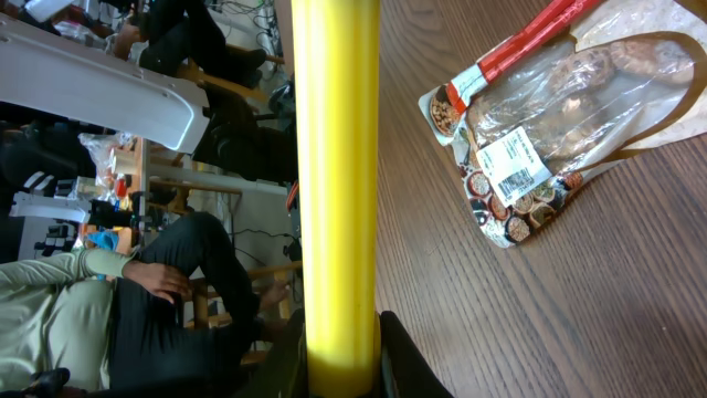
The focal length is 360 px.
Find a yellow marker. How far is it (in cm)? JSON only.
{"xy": [335, 23], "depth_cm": 5.9}
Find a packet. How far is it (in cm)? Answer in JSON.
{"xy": [600, 100], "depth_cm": 23.0}
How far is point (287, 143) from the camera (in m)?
0.44
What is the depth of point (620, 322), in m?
0.22
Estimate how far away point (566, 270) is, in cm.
25.0
